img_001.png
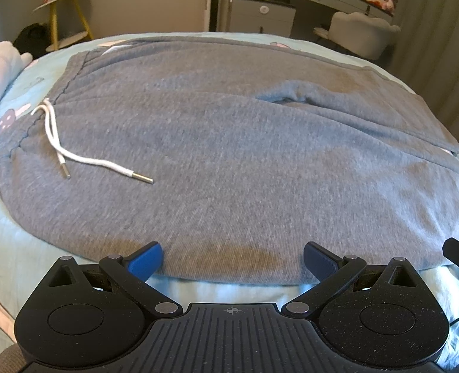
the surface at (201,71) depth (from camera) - 30.9 cm
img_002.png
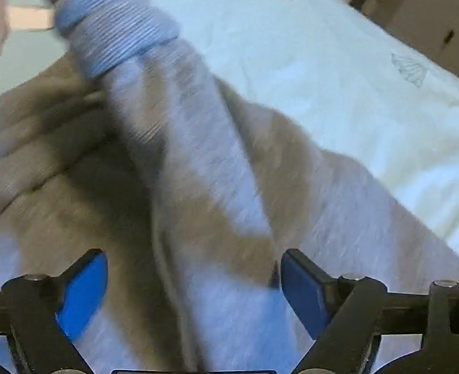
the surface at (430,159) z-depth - 36.0 cm
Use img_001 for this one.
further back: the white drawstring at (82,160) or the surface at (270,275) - The white drawstring at (82,160)
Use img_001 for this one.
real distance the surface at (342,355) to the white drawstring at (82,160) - 25.1 cm
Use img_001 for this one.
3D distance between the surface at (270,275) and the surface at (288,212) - 5.8 cm
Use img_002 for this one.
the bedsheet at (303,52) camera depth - 37.2 cm
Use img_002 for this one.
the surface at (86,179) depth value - 19.5 cm
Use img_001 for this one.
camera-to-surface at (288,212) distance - 18.8 cm
